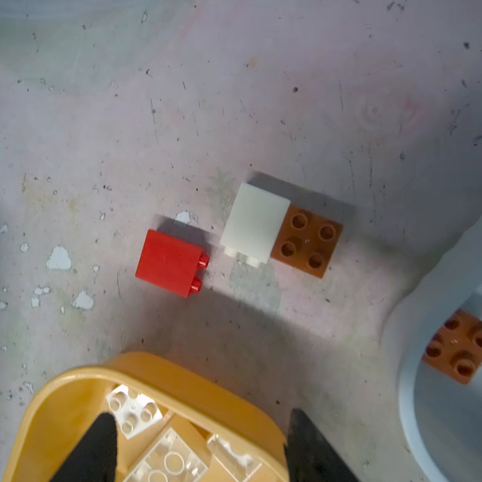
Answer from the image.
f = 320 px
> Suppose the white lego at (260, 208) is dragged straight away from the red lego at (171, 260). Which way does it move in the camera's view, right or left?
right
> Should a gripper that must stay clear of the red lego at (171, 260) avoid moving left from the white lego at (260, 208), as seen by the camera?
yes
